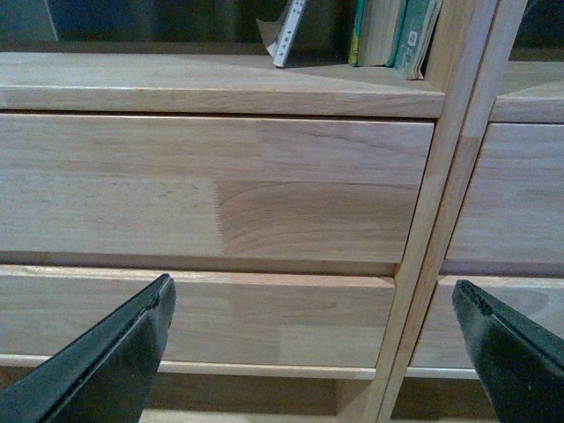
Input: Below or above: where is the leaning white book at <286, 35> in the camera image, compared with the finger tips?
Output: Above.
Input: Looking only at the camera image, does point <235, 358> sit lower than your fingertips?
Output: Yes.
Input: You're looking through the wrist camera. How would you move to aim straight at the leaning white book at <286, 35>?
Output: 0.4 cm to the left; 5.3 cm up.
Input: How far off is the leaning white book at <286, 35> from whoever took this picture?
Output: ~31.9 cm.
